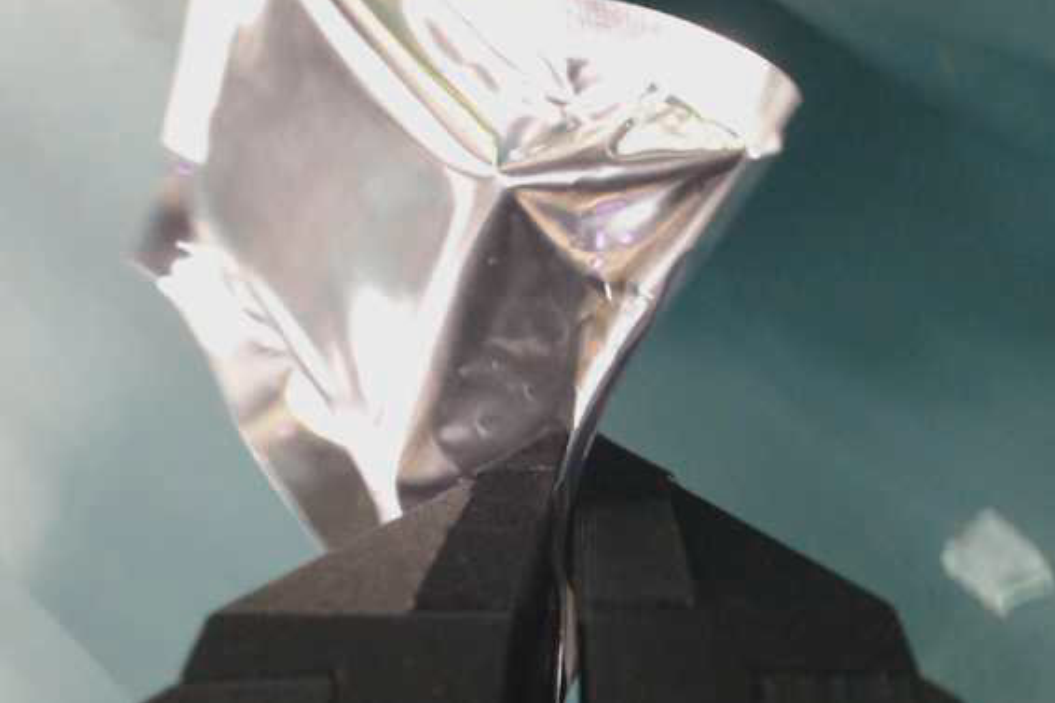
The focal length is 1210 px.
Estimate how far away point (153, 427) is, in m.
0.270
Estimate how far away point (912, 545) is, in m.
0.190
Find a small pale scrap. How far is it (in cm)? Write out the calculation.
Location: (998, 562)
Endpoints: (961, 529), (1032, 601)
Size in the image = sqrt((1032 - 961)**2 + (601 - 529)**2) = 101 px
Actual size ~ 1.5 cm
Depth = focal length * actual size / size in the image = 1210 * 1.5 / 101 = 18.0 cm
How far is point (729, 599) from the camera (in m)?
0.093
